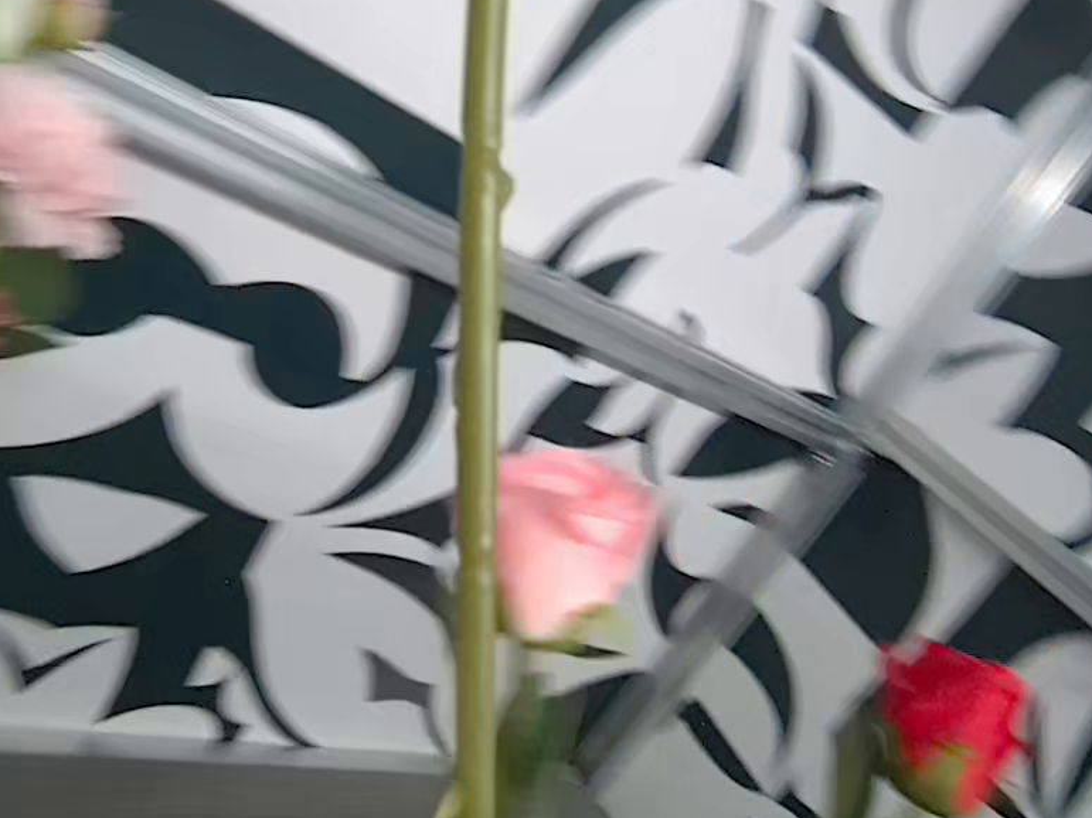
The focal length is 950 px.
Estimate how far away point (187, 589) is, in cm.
67.3
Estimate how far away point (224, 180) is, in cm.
50.4
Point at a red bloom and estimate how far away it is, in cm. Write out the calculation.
Pixel: (943, 704)
Edges: (915, 803), (968, 657)
Apparent size = √((968 − 915)² + (803 − 657)²) = 155 px
Physical size ≈ 5.5 cm
Depth = focal length × physical size / apparent size = 950 × 5.5 / 155 = 33.7 cm
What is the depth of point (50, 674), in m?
0.656
